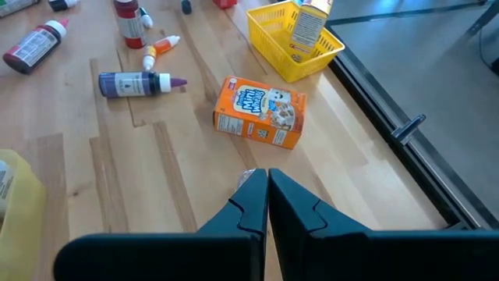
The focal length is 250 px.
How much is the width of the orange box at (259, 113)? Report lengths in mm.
82 mm
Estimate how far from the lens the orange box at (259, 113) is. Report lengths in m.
0.345 m
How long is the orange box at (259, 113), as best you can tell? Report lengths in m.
0.121 m
